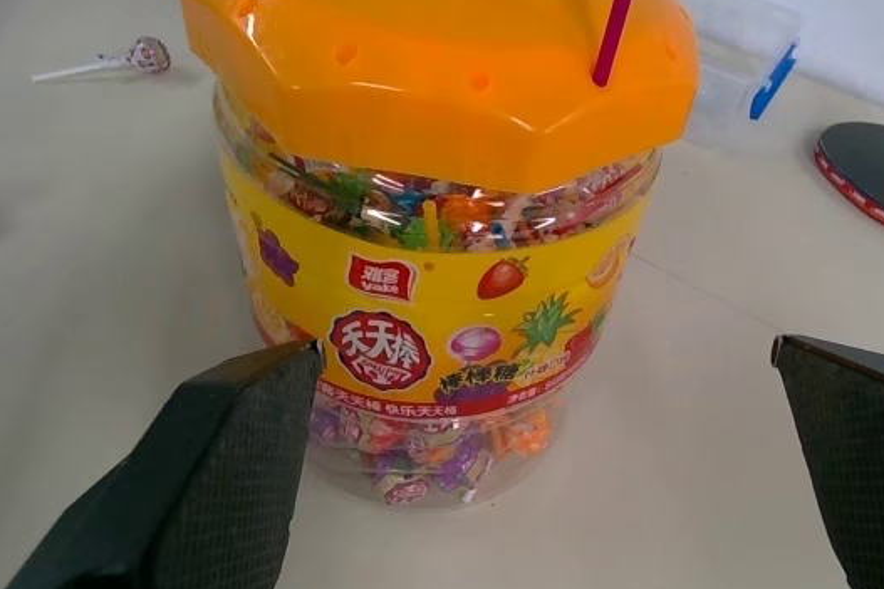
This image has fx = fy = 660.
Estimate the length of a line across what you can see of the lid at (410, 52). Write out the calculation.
Physical size: about 12.6 cm
Opposite edges: (197, 52), (696, 52)
Apparent size = 696 - 197 = 499 px
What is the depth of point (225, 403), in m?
0.071
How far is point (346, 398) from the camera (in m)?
0.213
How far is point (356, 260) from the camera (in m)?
0.168
